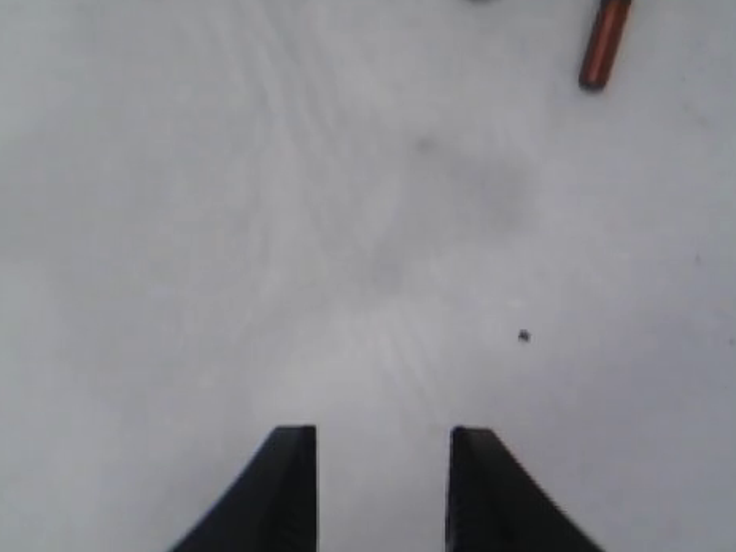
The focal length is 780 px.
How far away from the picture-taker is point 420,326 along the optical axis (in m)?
0.262

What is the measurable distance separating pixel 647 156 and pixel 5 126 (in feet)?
0.711

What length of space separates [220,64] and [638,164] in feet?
0.493

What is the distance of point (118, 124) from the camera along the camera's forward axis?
25.5cm

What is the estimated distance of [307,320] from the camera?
25.6cm

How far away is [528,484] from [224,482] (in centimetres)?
16.8

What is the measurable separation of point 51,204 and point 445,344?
134 mm

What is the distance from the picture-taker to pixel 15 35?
9.98 inches

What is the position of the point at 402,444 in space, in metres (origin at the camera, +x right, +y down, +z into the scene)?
(0.011, 0.055, 0.256)

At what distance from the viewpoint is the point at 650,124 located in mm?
284

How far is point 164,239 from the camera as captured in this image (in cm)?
25.3

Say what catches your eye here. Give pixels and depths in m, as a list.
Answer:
- bolt (612,16): 0.279 m

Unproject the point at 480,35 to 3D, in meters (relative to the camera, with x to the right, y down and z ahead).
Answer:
(0.040, -0.085, 0.279)

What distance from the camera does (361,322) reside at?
259mm

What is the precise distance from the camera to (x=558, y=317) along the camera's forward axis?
26.9 centimetres
